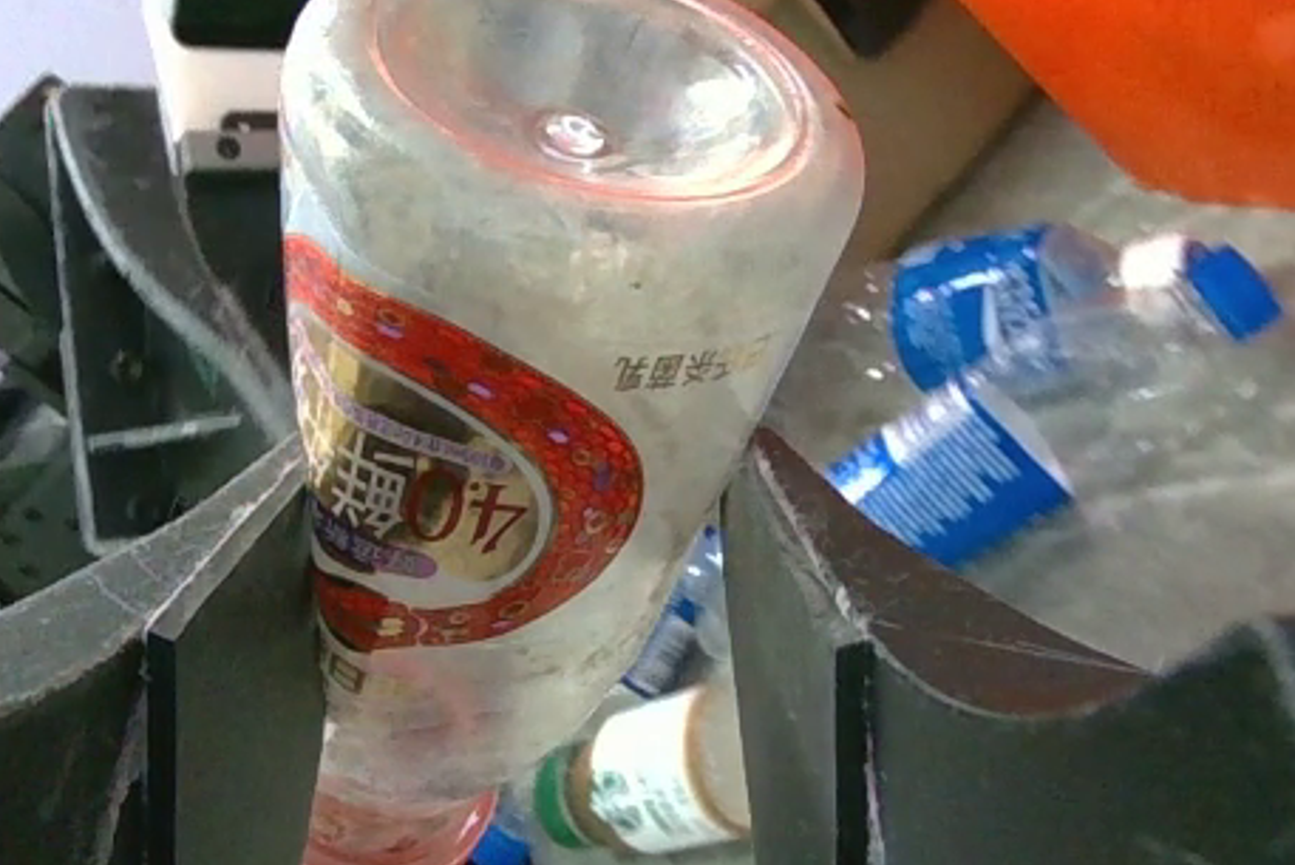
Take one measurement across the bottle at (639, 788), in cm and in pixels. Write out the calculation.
True size ≈ 4.9 cm
Edges: (625, 712), (651, 851)
Apparent size = √((651 − 625)² + (851 − 712)²) = 141 px
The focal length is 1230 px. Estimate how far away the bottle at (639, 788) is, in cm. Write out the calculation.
Distance from the camera = focal length × true size / apparent size = 1230 × 4.9 / 141 = 42.7 cm
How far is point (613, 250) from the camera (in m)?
0.096
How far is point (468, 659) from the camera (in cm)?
13.0
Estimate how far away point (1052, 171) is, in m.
0.580
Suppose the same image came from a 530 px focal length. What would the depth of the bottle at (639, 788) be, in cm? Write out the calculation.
Distance from the camera = focal length × true size / apparent size = 530 × 4.9 / 141 = 18.4 cm
